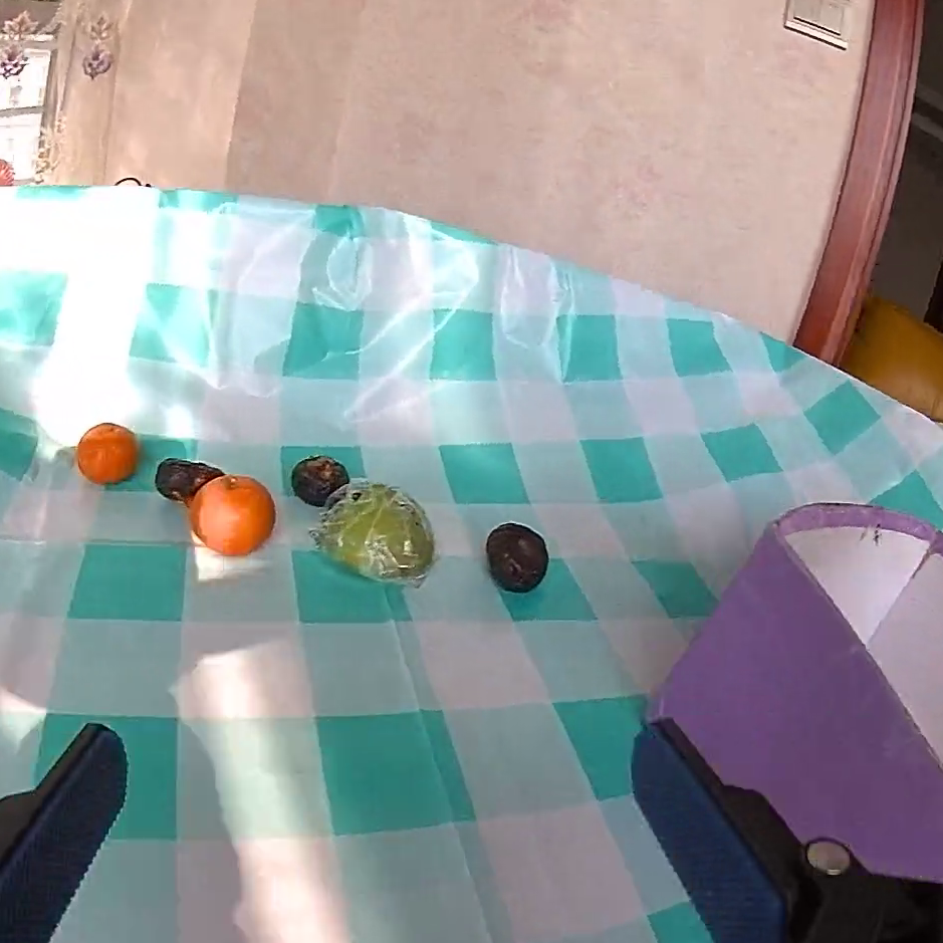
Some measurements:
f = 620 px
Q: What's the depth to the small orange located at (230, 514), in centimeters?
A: 30.8 cm.
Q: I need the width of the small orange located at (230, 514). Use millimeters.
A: 44 mm.
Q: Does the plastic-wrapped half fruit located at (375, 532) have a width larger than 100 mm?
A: No.
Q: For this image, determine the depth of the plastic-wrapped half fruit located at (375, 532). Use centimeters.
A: 32.1 cm.
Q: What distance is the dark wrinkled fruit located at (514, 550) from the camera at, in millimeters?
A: 336 mm.
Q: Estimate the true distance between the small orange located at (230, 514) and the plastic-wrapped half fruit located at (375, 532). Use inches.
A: 3.0 in.
